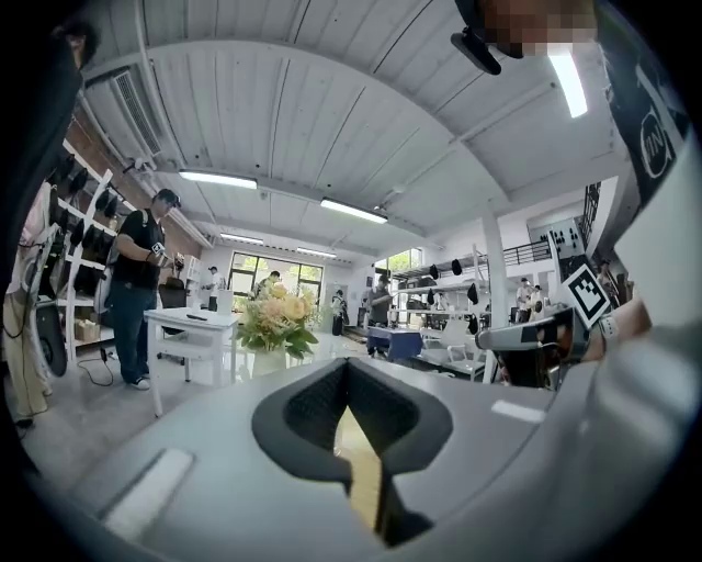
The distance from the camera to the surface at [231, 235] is 3.87 m.
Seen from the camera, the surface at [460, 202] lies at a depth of 2.52 m.
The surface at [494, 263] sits 2.16 m from the camera.
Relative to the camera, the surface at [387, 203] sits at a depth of 2.94 m.
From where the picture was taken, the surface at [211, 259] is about 4.14 m away.
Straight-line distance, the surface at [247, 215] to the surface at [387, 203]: 3.23 m.
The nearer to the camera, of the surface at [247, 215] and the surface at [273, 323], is the surface at [273, 323].
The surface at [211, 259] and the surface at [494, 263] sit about 6.78 m from each other.
